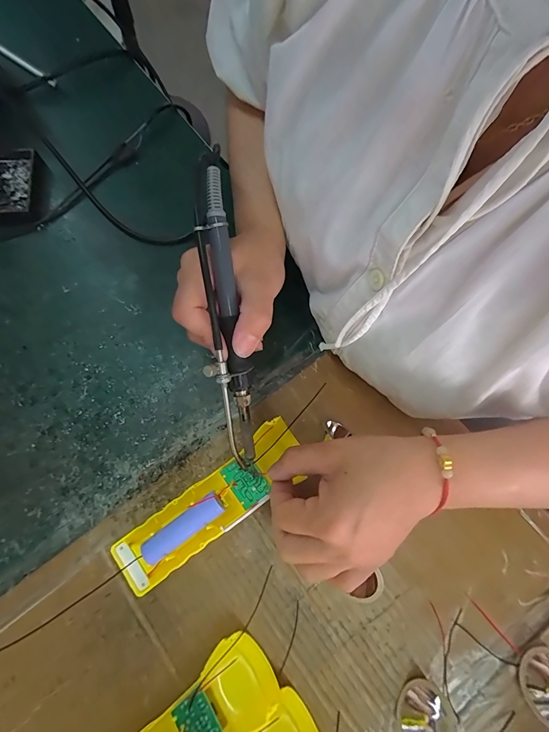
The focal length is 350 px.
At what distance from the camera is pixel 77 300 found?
0.32 metres

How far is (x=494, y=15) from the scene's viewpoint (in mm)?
136

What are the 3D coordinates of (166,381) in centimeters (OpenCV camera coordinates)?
(-9.7, 1.4, 30.8)

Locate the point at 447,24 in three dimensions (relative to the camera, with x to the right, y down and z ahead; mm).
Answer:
(71, -140, 144)

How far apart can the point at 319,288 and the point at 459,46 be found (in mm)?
161

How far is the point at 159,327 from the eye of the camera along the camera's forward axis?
32.3 centimetres

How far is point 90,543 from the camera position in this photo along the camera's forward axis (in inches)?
10.35

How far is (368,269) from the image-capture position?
0.717 feet

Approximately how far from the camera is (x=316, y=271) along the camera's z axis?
26.8 centimetres

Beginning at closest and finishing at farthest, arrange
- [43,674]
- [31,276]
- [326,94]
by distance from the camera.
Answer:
[326,94] → [43,674] → [31,276]

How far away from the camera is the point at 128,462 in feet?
0.94

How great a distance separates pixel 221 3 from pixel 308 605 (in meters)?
0.44

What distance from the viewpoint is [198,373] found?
1.028ft

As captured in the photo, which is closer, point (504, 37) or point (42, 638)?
point (504, 37)

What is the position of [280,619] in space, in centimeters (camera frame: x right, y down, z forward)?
(0.5, 19.2, 26.2)

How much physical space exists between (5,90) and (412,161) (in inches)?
14.84

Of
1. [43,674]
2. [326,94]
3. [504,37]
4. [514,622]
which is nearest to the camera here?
[504,37]

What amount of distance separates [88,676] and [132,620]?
0.04 metres

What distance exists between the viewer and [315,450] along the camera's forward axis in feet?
0.78

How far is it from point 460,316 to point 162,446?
0.24 metres

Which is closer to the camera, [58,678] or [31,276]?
[58,678]

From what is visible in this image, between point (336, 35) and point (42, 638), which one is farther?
point (42, 638)

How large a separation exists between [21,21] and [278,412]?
46.6 cm
